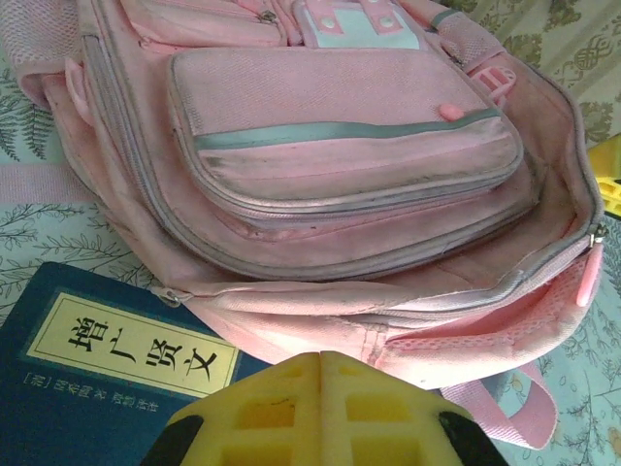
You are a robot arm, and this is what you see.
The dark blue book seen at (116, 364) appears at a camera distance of 18.2 cm.
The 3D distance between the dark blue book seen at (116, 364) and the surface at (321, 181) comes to 13.5 cm.
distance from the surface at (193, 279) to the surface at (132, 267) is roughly 6.5 cm
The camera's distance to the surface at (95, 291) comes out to 19.6 cm.
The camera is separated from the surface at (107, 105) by 19.4 cm.
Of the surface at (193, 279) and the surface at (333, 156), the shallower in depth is the surface at (193, 279).
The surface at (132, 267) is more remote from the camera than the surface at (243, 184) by 3.3 cm.
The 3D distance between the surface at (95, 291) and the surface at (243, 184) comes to 9.8 cm.
